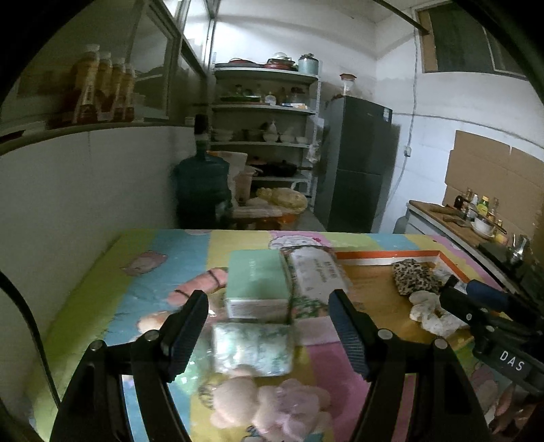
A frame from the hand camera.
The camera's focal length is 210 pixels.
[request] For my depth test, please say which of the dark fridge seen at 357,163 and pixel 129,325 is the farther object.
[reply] The dark fridge seen at 357,163
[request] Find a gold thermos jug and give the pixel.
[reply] No gold thermos jug in this image
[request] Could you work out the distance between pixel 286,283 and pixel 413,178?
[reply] 206.1 cm
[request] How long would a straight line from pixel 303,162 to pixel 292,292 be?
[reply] 205.7 cm
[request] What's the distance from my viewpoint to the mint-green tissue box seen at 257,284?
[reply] 21.5 cm
